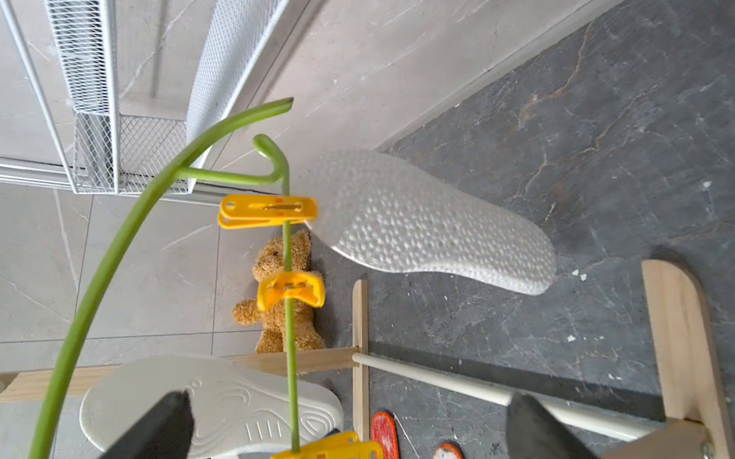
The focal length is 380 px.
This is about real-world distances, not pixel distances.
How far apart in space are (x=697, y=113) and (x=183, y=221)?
33.24 inches

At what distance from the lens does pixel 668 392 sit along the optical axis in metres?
0.276

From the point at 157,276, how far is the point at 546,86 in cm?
77.0

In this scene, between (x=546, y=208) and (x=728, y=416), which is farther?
(x=546, y=208)

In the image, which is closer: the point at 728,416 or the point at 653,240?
the point at 728,416

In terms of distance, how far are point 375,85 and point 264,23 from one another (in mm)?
278

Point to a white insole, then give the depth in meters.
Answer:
(214, 407), 0.321 meters

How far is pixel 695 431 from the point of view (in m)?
0.255

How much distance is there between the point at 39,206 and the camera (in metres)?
0.688

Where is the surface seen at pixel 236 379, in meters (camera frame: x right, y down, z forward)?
(-0.118, 0.123, 0.340)

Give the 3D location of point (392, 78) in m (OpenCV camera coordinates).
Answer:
(0.029, -0.176, 0.454)

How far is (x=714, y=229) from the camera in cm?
26.6

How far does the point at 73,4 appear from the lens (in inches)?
11.27

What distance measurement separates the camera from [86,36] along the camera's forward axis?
322 millimetres

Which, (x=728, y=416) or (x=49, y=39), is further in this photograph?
(x=49, y=39)

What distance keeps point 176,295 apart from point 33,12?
22.22 inches

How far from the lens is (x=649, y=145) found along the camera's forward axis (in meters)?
0.297

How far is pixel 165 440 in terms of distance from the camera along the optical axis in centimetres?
8.4
